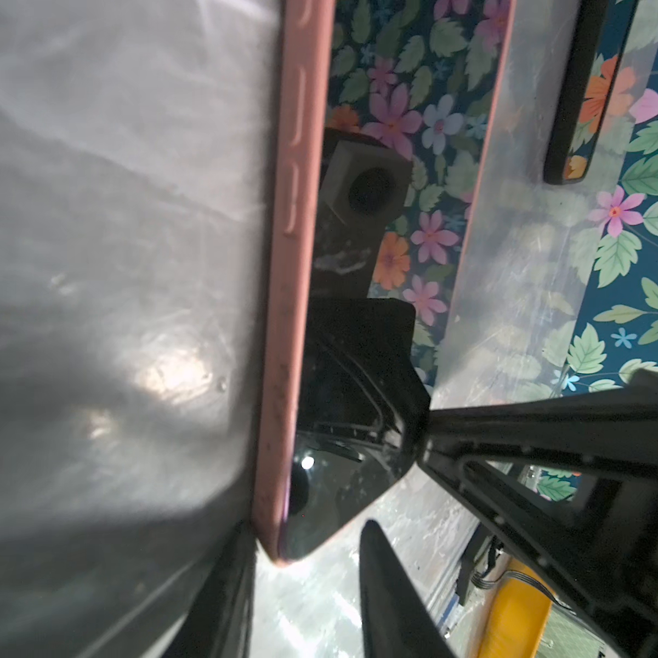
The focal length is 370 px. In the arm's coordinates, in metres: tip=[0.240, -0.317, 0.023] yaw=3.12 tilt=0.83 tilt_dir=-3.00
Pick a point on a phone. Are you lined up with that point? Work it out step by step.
Phone: pixel (327, 481)
Where the gripper would land, going straight down: (305, 543)
Error right in the image ≈ 0.010 m
Error up in the image ≈ 0.012 m
Image right, in the arm's axes = (cos(yaw), sin(yaw)) = (cos(3.12), sin(3.12)) = (-1.000, 0.022)
Image up, in the arm's axes = (-sin(yaw), cos(yaw)) = (-0.022, -1.000)
Move = error right * image right + error up * image up = 0.010 * (-1.000, 0.022) + 0.012 * (-0.022, -1.000) = (-0.010, -0.012) m
Target = tip + move = (0.240, -0.317) + (-0.010, -0.012) = (0.230, -0.329) m
Distance to move = sqrt((-0.010)^2 + (-0.012)^2) = 0.016 m
Lined up (within 0.02 m)? 0.016 < 0.02, so yes
